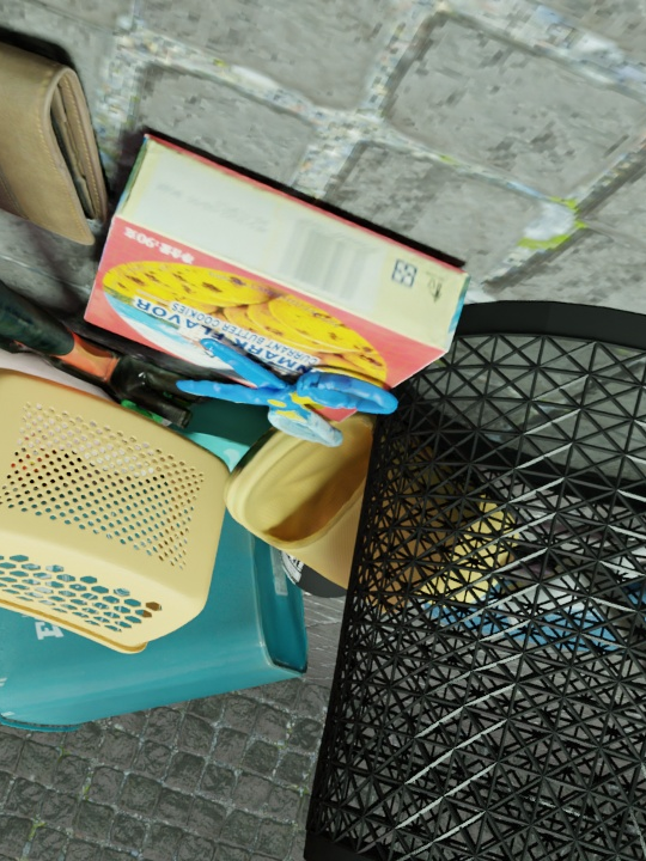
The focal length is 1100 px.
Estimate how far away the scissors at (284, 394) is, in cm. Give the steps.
Opposite edges: (201, 345), (396, 400)
Actual size parallel to the image plane: about 9.7 cm
Size in the image = sqrt((396 - 201)^2 + (400 - 345)^2) = 203 px
Distance from the camera = focal length * actual size / size in the image = 1100 * 9.7 / 203 = 52.6 cm
